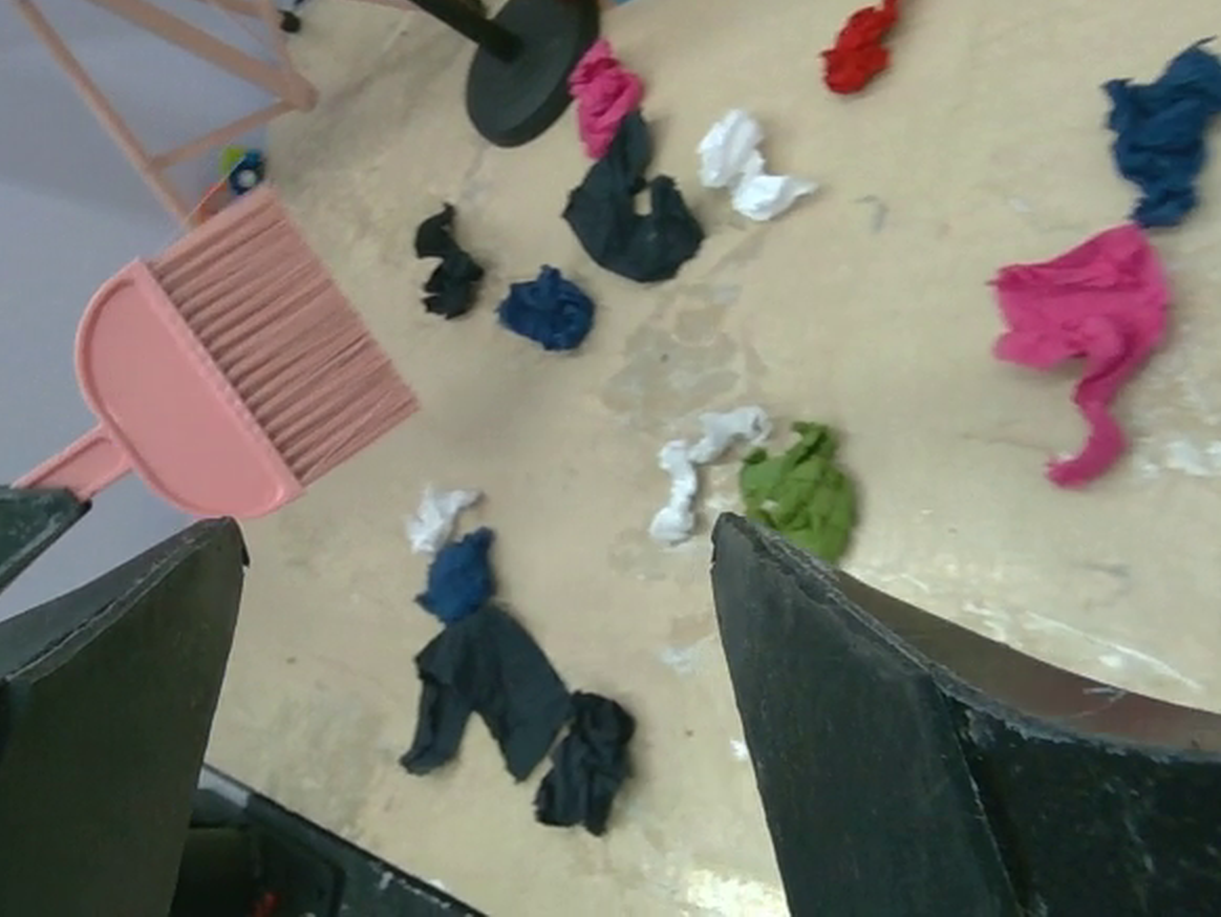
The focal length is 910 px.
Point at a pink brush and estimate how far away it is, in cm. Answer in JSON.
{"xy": [242, 387], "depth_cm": 38.2}
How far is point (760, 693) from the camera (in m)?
0.118
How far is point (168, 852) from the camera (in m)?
0.116
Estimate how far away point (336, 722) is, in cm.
58.5
